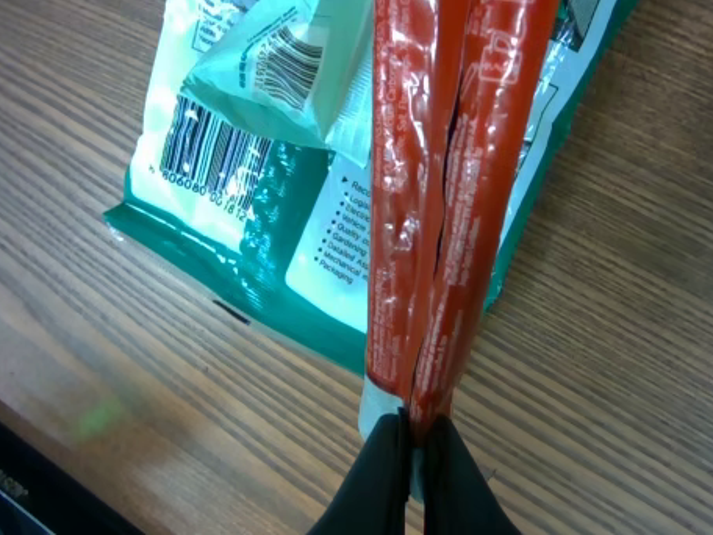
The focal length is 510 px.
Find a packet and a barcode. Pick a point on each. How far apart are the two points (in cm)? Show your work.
Packet: pixel (244, 205), depth ≈ 17.2 cm
Barcode: pixel (290, 57), depth ≈ 11.3 cm
Gap across the image ≈ 4.1 cm
Depth gap = 17.2 - 11.3 = 5.9 cm
Distance = √(gap across the image² + depth gap²) = √(4.1² + 5.9²) = 7.2 cm
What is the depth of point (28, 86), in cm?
21.5
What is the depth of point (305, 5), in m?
0.11
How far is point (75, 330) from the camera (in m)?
0.26
